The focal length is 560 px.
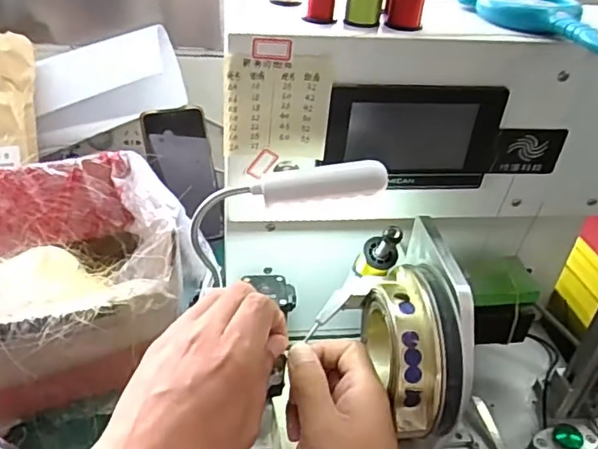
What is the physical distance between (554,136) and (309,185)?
209 mm

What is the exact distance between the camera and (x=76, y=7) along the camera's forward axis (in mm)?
969

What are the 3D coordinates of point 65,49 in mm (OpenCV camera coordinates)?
(-301, -226, 706)

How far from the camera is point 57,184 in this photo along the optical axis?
54.4 cm

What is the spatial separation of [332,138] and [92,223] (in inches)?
11.39

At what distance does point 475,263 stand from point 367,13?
0.233m

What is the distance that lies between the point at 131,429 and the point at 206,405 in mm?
47

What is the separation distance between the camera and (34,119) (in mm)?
675

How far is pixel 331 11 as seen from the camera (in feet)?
1.284

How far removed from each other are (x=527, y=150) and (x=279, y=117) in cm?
19.8

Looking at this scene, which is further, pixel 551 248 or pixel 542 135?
pixel 551 248

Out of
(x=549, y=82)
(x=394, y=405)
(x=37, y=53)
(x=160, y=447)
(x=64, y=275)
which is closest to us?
(x=160, y=447)

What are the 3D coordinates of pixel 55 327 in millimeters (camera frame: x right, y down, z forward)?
(-194, 82, 438)

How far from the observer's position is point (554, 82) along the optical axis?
16.25 inches

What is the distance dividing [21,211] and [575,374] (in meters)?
0.533

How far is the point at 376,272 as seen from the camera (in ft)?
1.387

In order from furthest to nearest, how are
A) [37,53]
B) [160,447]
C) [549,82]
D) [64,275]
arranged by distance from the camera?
[37,53]
[64,275]
[549,82]
[160,447]

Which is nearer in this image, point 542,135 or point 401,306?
point 401,306

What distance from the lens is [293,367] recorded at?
1.273 ft

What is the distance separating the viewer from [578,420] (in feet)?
1.727

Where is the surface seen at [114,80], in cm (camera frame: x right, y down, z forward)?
(-23.3, -18.2, 69.2)

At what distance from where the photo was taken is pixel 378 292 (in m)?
0.412
